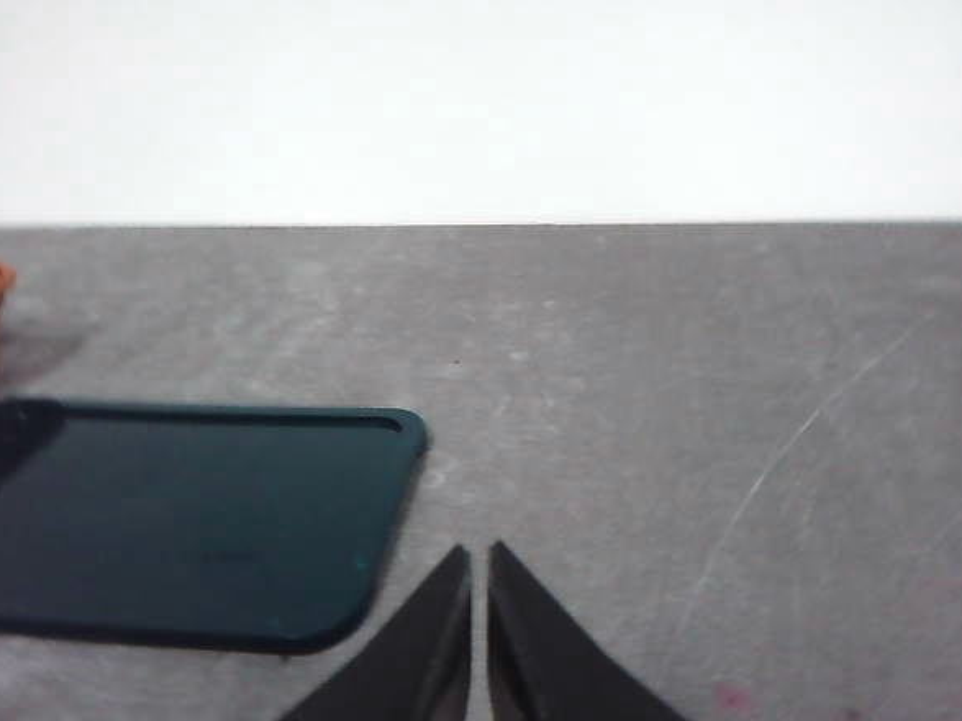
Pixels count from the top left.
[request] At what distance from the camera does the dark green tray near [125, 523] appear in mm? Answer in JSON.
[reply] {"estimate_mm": 343}
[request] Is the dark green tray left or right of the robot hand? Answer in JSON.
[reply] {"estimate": "left"}
